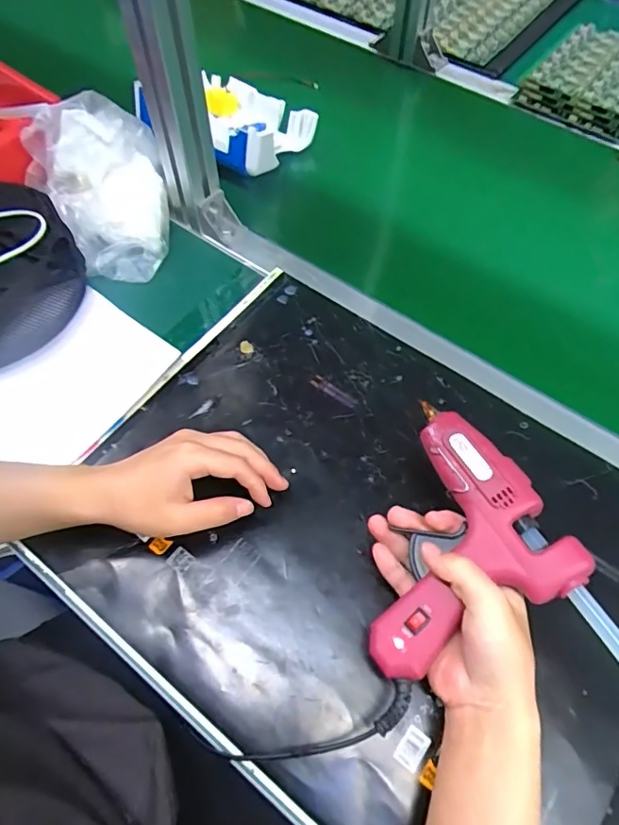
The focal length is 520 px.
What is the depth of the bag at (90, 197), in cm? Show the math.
Edge pixels: (87, 90), (135, 284)
True size ≈ 21.6 cm
Apparent size = √((135 - 87)² + (284 - 90)²) = 200 px
Distance from the camera = focal length × true size / apparent size = 520 × 21.6 / 200 = 56.2 cm
